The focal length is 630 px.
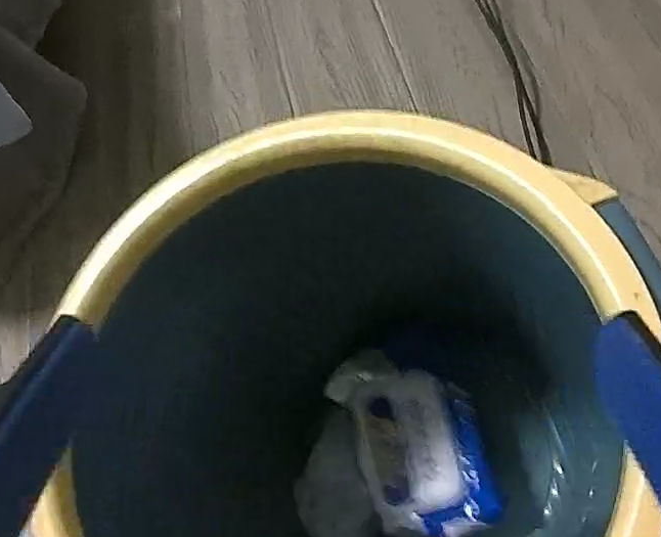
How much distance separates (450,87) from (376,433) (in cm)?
33.1

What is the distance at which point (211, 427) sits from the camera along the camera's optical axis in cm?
35.8

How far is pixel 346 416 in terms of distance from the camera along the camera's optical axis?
44.5 centimetres

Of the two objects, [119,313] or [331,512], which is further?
[331,512]

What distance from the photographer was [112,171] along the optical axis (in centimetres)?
69.8

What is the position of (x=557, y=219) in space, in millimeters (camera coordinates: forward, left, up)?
(207, -78, 15)

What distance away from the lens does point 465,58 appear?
57.5 centimetres

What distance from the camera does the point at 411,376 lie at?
0.421 metres

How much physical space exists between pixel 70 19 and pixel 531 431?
877 mm

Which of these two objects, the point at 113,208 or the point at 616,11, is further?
the point at 113,208

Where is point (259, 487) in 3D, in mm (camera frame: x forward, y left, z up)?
(390, 46, -143)

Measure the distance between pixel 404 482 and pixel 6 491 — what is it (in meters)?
0.350

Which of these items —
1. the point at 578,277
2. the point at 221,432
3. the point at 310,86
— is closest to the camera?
the point at 578,277

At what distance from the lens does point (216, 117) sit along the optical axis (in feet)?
2.196

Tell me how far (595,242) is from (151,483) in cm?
24.1

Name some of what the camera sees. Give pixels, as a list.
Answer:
- crumpled clear plastic bag [336,491]

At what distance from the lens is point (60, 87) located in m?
0.651

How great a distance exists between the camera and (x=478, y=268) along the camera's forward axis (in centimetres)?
31.7
